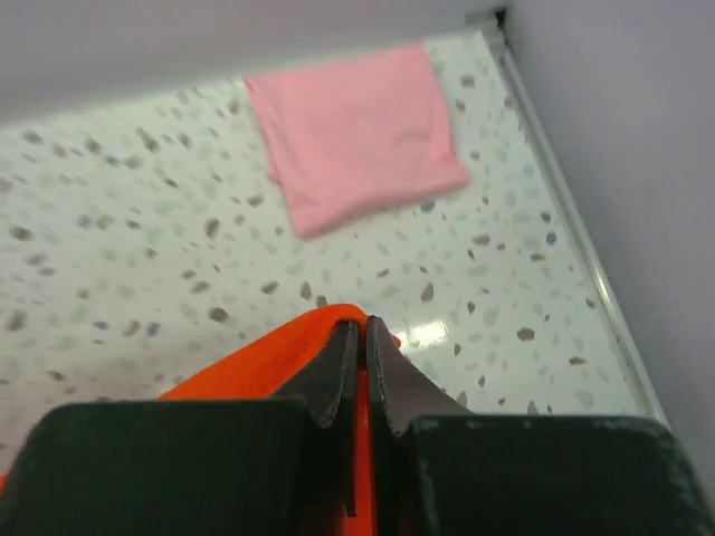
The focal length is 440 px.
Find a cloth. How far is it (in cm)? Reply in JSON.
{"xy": [359, 136], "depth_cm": 50.1}
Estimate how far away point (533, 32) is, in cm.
57.2
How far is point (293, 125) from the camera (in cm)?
49.8
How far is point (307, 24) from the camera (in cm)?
54.9
